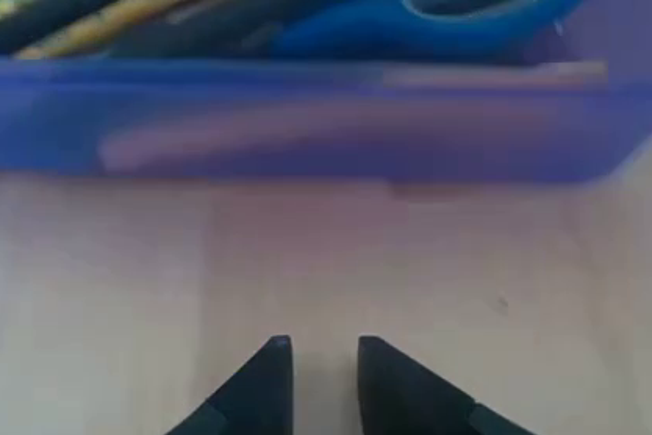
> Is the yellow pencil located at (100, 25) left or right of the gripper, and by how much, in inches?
I'd say 2.3 in left.
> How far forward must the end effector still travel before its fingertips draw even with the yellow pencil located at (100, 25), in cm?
Around 5.4 cm forward.
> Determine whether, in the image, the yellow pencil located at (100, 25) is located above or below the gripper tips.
In the image, the yellow pencil located at (100, 25) is above the gripper tips.
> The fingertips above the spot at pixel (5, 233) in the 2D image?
No.
